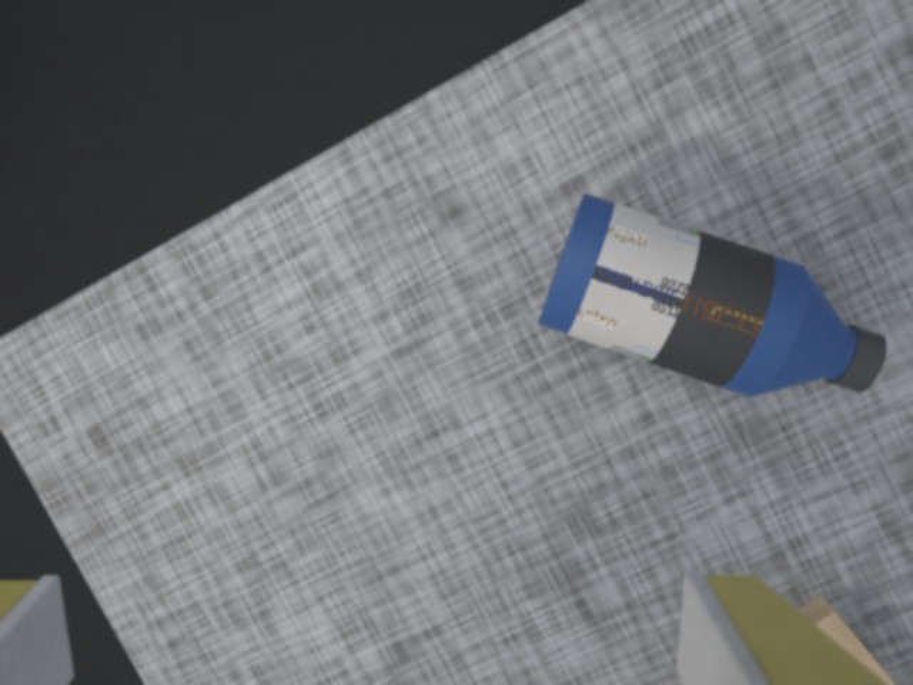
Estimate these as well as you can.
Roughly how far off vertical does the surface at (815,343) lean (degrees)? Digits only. 56
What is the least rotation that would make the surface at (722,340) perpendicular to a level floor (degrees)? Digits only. 72
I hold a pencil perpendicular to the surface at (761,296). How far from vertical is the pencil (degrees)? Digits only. 23
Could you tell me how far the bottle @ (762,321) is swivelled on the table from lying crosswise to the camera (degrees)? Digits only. 19
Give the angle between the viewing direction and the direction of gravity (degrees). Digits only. 10
